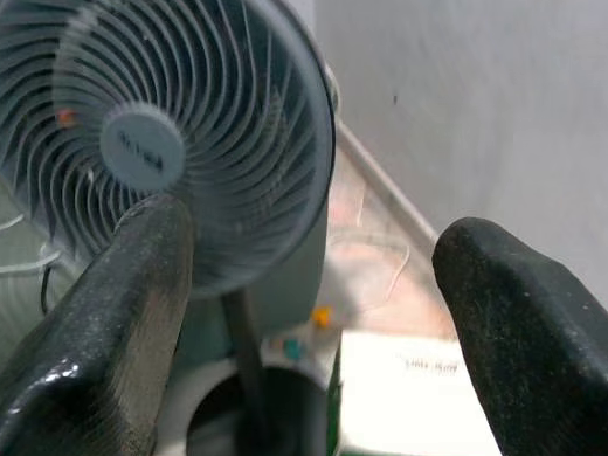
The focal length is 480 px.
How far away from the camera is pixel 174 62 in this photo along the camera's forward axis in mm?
290

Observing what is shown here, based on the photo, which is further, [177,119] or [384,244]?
[384,244]

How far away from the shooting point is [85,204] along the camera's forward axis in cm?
34.4

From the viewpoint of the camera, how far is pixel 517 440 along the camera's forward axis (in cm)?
7.2

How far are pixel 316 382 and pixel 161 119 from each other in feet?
2.392

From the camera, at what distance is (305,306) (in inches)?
36.81

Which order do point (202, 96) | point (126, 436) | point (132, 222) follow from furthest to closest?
point (202, 96) > point (132, 222) > point (126, 436)

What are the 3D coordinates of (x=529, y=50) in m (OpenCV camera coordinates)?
(0.337, -0.266, 0.711)

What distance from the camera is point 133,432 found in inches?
2.63

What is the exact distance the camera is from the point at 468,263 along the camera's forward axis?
87mm

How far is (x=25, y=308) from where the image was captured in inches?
24.32

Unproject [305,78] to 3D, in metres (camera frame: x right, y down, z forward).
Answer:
(0.001, -0.090, 0.283)

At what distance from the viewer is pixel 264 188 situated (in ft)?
1.053

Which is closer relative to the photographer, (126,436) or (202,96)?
(126,436)

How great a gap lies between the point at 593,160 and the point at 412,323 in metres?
0.504

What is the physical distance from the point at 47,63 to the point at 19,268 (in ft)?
1.404

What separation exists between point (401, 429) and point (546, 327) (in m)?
0.707

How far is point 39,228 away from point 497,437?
36.5 centimetres

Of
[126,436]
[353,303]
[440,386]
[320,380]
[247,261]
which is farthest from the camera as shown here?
[353,303]

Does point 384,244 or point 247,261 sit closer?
point 247,261

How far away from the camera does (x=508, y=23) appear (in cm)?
73.5

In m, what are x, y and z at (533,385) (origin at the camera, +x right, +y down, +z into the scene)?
(0.032, 0.022, 0.067)

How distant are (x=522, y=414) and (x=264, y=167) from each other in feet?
0.850
